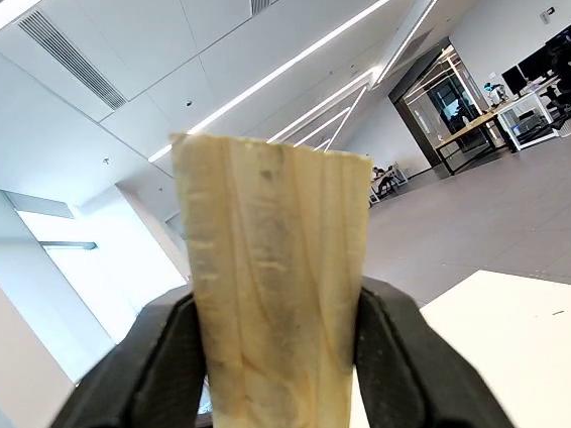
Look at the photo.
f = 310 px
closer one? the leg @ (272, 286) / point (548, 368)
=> The leg @ (272, 286).
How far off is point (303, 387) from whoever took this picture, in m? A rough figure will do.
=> 0.08 m.
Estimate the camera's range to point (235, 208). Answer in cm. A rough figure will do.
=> 7 cm.
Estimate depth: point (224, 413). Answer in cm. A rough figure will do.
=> 8 cm.
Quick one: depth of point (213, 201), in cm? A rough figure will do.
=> 7 cm.
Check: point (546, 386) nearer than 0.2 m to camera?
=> No.
